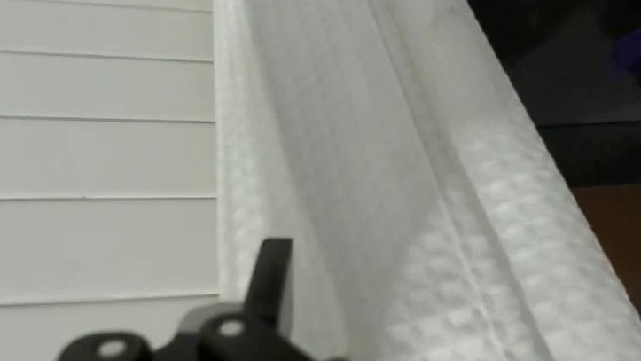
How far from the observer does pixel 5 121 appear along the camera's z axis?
437mm

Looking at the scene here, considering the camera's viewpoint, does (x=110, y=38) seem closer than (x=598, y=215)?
Yes

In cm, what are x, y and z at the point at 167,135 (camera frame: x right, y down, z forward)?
(-10.2, -3.0, 44.3)

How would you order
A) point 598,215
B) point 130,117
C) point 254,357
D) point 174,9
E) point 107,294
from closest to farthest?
point 254,357
point 107,294
point 130,117
point 174,9
point 598,215

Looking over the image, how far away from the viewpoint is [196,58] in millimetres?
502

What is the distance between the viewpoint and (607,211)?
1703 mm

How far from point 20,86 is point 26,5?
0.331 ft

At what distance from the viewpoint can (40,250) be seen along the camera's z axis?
0.382 meters

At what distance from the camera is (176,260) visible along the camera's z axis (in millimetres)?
383

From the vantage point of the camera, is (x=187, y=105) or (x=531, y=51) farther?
(x=531, y=51)

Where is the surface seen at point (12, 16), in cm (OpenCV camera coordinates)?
(-23.6, -12.6, 51.6)

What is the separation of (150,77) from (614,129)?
1.899 m

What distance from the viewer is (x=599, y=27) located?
1.734m

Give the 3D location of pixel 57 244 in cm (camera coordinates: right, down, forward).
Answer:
(-15.2, 3.7, 38.4)

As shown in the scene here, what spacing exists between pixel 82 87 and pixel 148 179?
102 mm

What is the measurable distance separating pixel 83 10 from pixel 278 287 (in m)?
0.467

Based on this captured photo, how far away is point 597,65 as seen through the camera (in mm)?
1829

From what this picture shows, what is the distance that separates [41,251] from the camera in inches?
15.05

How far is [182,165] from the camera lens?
0.426 meters

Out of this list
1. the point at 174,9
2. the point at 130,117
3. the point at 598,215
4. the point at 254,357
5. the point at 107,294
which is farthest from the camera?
the point at 598,215

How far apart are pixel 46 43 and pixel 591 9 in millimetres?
1545

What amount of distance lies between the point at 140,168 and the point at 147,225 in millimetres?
44
